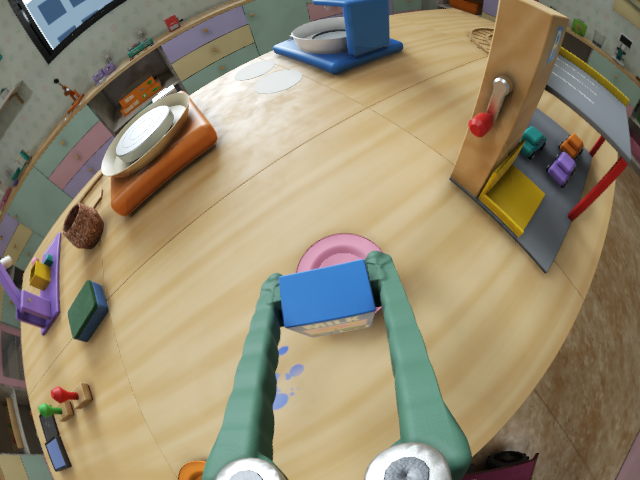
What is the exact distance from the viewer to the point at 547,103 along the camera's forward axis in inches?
13.58

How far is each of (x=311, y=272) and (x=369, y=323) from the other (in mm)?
64

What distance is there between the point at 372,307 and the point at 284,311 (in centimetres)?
4.7

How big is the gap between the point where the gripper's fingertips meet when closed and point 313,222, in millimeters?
134

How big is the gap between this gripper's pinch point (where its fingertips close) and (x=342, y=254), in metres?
0.098

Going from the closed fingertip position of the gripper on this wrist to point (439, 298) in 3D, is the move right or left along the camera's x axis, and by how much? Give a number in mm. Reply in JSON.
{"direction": "right", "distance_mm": 118}

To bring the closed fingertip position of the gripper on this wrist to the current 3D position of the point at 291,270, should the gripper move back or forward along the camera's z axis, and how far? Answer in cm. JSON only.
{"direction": "forward", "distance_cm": 10.2}

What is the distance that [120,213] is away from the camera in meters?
0.344

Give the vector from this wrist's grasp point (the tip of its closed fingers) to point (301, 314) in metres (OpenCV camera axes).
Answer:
(-0.015, 0.011, -0.045)

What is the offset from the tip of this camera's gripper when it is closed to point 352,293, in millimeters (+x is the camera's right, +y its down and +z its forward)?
(11, 0, -44)

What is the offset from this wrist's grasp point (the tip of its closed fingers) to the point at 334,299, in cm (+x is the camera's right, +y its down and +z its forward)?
(0.2, 0.3, -4.4)

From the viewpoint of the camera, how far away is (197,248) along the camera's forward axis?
30.7 centimetres

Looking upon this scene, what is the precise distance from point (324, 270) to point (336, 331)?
0.212ft

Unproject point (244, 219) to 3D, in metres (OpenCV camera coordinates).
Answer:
(-0.099, -0.027, 0.314)

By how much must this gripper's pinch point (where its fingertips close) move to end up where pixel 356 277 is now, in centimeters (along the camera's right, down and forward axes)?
(1.4, -0.8, -4.1)

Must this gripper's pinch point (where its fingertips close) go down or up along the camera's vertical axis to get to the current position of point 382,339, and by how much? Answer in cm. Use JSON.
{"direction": "down", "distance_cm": 7.0}

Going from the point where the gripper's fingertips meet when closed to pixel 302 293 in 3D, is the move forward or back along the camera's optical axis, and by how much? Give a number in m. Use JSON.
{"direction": "back", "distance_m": 0.040}

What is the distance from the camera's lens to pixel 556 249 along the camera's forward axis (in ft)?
0.713

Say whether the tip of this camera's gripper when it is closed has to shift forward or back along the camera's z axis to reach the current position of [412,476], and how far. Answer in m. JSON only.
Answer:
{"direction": "back", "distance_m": 0.141}

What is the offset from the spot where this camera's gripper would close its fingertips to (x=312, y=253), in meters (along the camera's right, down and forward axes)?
(-0.014, -0.013, 0.096)
